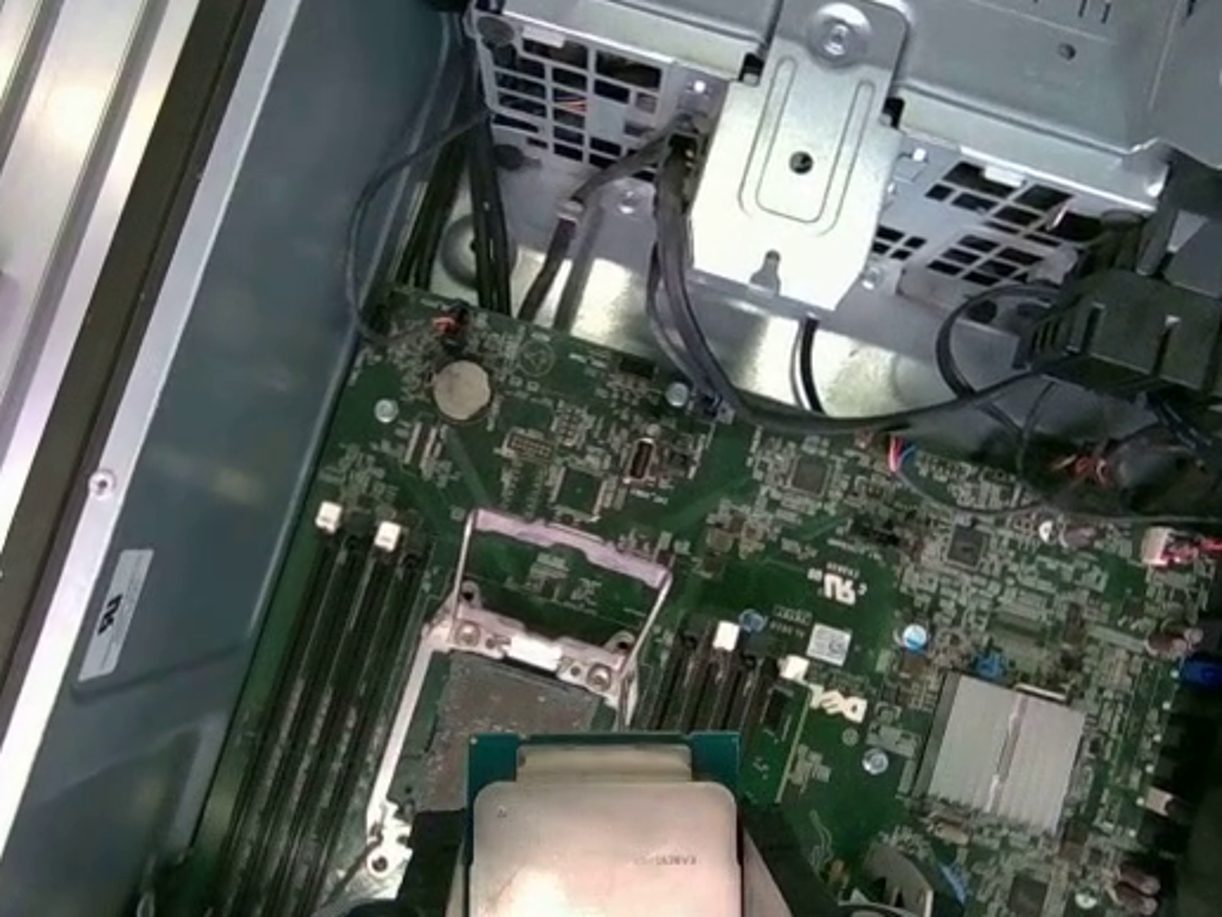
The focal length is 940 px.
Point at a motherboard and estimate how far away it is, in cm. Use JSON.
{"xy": [863, 650], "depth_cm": 31.8}
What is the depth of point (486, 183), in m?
0.34
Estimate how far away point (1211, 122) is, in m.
0.21
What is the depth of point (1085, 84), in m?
0.25
